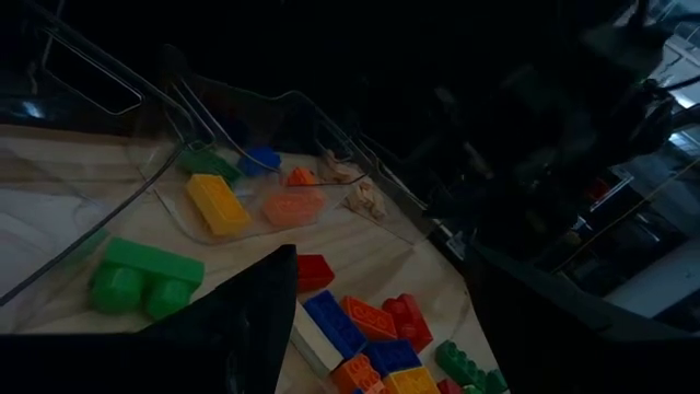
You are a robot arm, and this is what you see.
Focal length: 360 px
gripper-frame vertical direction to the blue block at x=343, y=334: Down.
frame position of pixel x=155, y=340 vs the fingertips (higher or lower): Lower.
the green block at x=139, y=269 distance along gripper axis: 115 mm.
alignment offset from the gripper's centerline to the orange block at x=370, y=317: 8 mm right and 193 mm down.
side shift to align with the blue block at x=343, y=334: 19 mm left.
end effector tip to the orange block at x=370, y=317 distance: 291 mm.
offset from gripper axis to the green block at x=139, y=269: 158 mm left and 72 mm down.
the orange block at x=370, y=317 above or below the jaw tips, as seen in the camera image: Below.
